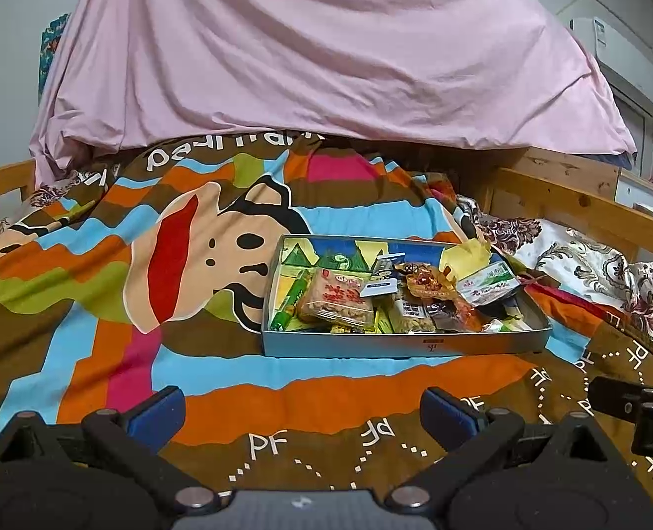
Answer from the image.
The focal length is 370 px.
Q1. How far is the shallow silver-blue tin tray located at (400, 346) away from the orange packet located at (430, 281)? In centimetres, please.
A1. 11.1 centimeters

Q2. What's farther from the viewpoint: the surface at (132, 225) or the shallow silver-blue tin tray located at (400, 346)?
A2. I'd go with the surface at (132, 225).

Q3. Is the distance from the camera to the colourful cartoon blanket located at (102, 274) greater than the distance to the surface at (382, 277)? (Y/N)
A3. N

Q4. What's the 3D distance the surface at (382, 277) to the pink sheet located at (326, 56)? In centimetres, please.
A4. Around 56.9 centimeters.

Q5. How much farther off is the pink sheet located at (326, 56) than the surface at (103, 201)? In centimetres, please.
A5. I'd say 21.4 centimeters.

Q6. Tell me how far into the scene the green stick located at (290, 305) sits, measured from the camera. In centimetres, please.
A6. 45.1 centimeters or so.

